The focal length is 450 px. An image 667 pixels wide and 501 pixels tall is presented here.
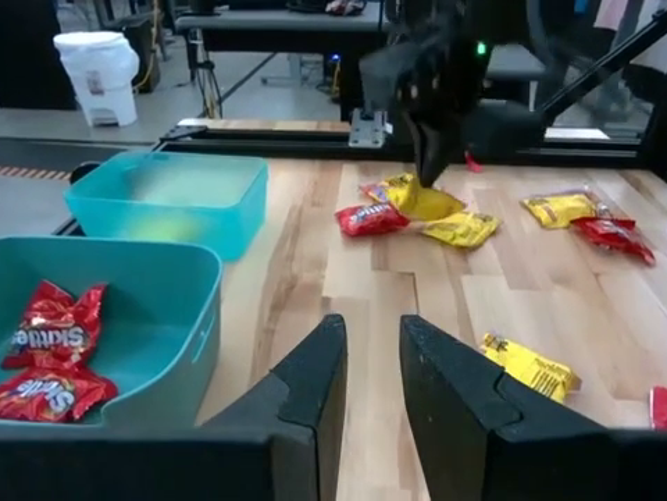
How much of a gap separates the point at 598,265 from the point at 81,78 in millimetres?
3730

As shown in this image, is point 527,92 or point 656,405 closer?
point 656,405

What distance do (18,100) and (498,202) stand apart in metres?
4.436

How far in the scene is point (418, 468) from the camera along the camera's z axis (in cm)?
27.5

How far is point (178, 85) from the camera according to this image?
4293 millimetres

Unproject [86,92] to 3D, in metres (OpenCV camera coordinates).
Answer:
(-1.830, -1.169, 3.322)

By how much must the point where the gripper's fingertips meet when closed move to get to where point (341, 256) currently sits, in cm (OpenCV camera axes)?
(-0.2, -1.3, 35.7)

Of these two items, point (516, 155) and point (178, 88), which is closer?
point (516, 155)

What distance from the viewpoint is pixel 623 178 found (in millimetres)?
630

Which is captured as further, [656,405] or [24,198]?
[24,198]

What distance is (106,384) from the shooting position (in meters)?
0.309

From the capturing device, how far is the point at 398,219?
50.5 centimetres

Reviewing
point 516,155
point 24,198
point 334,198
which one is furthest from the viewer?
point 24,198

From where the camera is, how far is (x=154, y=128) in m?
3.400

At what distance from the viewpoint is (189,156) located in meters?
0.535

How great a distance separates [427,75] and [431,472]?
32.4 centimetres

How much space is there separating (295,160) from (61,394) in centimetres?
46.4

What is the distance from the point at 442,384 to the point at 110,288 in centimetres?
34.7

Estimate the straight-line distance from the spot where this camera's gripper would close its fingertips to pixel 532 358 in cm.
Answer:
25.5

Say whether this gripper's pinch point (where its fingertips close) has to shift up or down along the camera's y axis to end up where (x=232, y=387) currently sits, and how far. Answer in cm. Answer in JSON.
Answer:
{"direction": "down", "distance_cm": 8.0}

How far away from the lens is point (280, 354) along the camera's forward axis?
35.4cm

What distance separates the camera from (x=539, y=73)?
906 mm

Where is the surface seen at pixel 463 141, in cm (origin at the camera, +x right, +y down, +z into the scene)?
(11.6, -9.7, 40.2)

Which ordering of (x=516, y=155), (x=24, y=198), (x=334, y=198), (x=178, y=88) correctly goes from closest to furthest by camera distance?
(x=334, y=198) → (x=516, y=155) → (x=24, y=198) → (x=178, y=88)

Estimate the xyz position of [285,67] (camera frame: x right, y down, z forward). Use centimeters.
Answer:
(-49.6, -188.6, 465.7)

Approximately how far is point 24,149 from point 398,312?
3496 millimetres

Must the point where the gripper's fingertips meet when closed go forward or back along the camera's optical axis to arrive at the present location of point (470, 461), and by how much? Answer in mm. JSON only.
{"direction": "back", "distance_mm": 46}
